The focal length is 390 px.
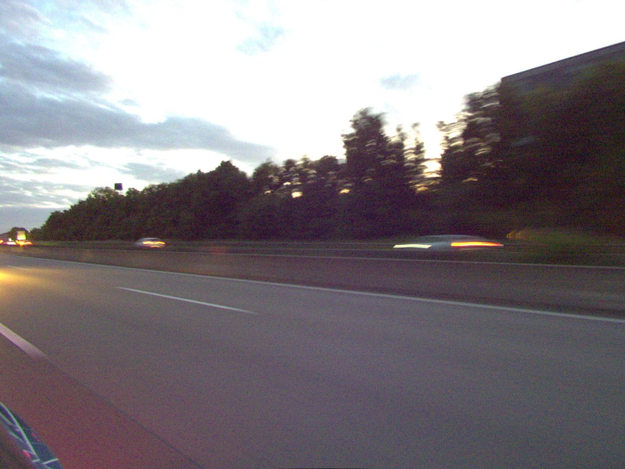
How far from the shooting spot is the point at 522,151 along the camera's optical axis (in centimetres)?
3361

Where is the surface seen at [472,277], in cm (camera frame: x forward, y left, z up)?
(893, -373, -97)

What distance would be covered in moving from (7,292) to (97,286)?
2370 mm

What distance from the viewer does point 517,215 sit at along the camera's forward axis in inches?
1273

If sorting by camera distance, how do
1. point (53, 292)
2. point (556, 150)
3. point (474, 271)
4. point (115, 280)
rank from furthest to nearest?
point (556, 150), point (115, 280), point (53, 292), point (474, 271)

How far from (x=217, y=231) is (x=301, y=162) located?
17221 mm

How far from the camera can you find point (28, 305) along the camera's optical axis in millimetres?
9381

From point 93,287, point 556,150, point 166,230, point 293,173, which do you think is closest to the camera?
point 93,287

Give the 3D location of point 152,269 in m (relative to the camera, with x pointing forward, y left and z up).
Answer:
(19.95, 8.01, -1.69)

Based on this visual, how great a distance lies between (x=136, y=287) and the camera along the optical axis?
1264cm

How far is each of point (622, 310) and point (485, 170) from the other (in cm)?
3122

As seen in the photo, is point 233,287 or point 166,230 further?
point 166,230

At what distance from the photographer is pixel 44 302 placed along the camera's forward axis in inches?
383

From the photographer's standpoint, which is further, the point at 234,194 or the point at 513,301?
the point at 234,194

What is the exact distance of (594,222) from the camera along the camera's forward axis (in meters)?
26.4

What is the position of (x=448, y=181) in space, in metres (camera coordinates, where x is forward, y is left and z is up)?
(39.86, -14.11, 5.33)

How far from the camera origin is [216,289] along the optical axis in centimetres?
1185

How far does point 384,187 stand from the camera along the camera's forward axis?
141ft

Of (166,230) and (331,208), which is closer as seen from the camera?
(331,208)

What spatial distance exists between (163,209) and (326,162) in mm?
41218

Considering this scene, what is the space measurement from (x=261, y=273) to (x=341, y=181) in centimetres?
3862

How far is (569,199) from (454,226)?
9380 mm

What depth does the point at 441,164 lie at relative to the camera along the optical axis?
41.2 m
